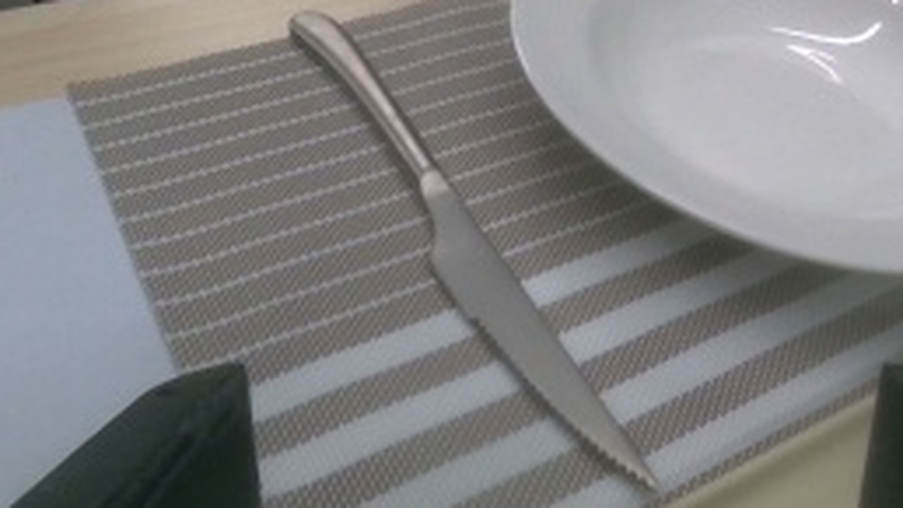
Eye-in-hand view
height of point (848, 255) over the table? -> Its height is 3.2 cm.
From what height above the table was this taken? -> The camera is at 17.9 cm.
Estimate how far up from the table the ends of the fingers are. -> The drop is 8.3 cm.
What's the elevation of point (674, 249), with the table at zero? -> Its height is 0.0 cm.
